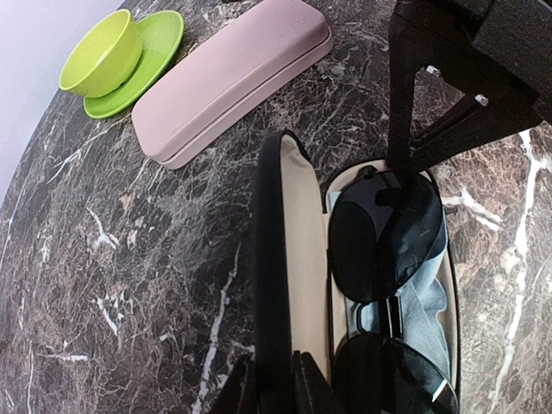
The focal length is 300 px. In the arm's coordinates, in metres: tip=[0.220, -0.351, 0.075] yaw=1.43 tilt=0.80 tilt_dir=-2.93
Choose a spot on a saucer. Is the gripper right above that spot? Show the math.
Saucer: at (161, 29)
Spot straight below the gripper: (275, 364)
Offset right in the picture ~ -0.146 m
Offset up in the picture ~ 0.306 m
Picture right, in the arm's axes = (cos(yaw), sin(yaw)) = (cos(1.43), sin(1.43)) = (0.140, 0.990)
Picture up, in the arm's axes = (-sin(yaw), cos(yaw)) = (-0.990, 0.140)
Move = offset right * picture right + offset up * picture up = -0.146 * (0.140, 0.990) + 0.306 * (-0.990, 0.140) = (-0.323, -0.102) m
New position = tip + move = (0.220, -0.351) + (-0.323, -0.102) = (-0.103, -0.453) m
Distance to move = sqrt((-0.323)**2 + (-0.102)**2) = 0.339 m
Lined up (within 0.02 m)? 0.339 >= 0.02, so no
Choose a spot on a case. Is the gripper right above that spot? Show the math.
Case: at (282, 36)
Spot straight below the gripper: (275, 364)
Offset right in the picture ~ -0.001 m
Offset up in the picture ~ 0.190 m
Picture right, in the arm's axes = (cos(yaw), sin(yaw)) = (cos(1.43), sin(1.43)) = (0.140, 0.990)
Picture up, in the arm's axes = (-sin(yaw), cos(yaw)) = (-0.990, 0.140)
Move = offset right * picture right + offset up * picture up = -0.001 * (0.140, 0.990) + 0.190 * (-0.990, 0.140) = (-0.188, 0.026) m
New position = tip + move = (0.220, -0.351) + (-0.188, 0.026) = (0.032, -0.325) m
Distance to move = sqrt((-0.188)**2 + 0.026**2) = 0.190 m
Lined up (within 0.02 m)? 0.190 >= 0.02, so no
